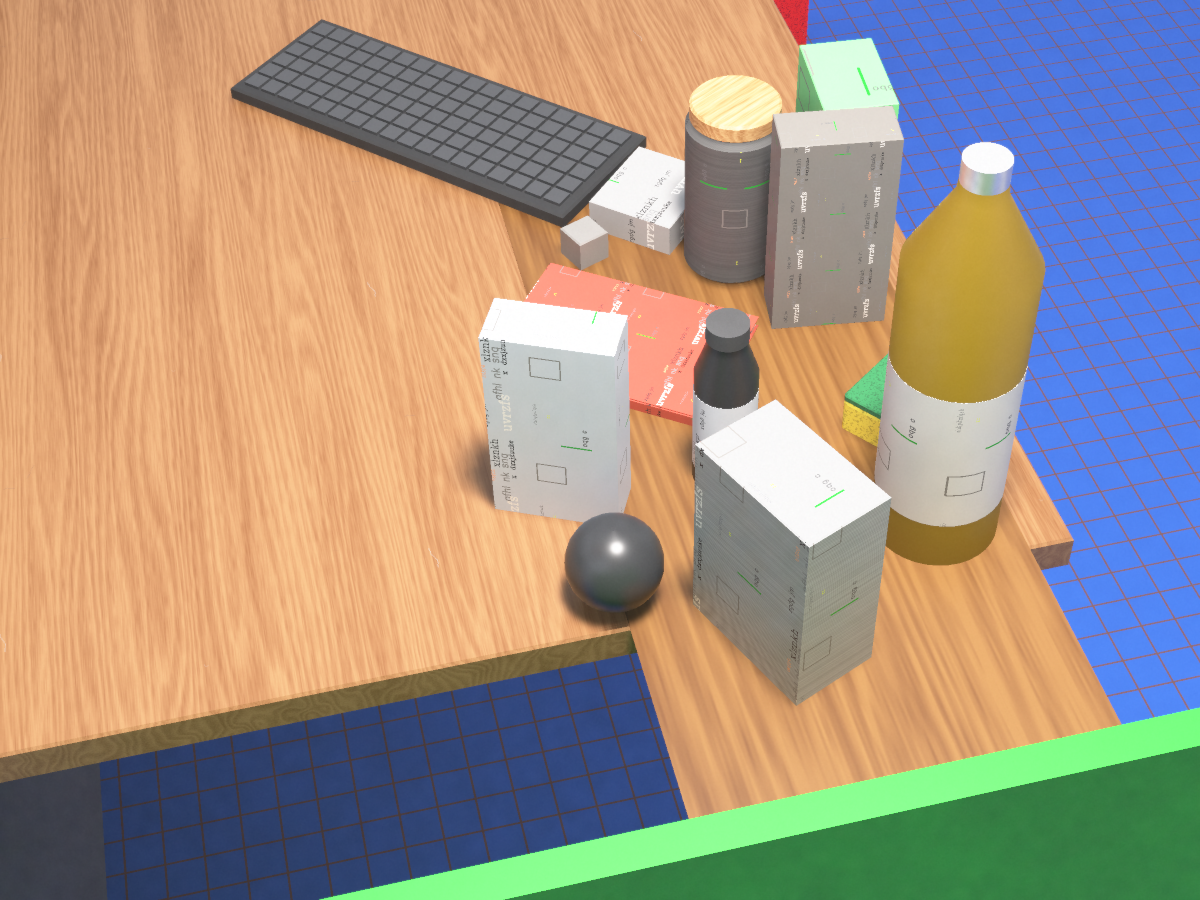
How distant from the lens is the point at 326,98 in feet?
5.410

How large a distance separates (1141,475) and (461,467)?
1414 mm

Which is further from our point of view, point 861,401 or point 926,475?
point 861,401

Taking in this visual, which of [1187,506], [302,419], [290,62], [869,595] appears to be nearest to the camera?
[869,595]

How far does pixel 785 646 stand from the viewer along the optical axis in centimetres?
116.8

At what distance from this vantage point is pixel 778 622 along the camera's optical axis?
116.1cm

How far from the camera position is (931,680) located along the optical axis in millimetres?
1206

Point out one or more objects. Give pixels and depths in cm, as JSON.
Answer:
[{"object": "keyboard", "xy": [441, 121], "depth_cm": 162.0}, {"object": "box", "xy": [831, 215], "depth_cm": 136.9}]

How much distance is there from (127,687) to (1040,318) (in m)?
1.813

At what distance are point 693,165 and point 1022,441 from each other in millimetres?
1258

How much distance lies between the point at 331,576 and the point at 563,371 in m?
0.224

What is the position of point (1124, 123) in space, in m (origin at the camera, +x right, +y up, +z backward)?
(0.857, 0.534, -3.048)

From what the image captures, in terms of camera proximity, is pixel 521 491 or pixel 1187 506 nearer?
pixel 521 491

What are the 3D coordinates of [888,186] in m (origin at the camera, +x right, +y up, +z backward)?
(0.209, 0.191, -1.354)

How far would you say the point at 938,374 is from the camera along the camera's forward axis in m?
1.152

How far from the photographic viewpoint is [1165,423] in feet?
8.419

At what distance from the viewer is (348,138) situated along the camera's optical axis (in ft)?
5.315

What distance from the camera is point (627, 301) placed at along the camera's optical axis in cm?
145.8
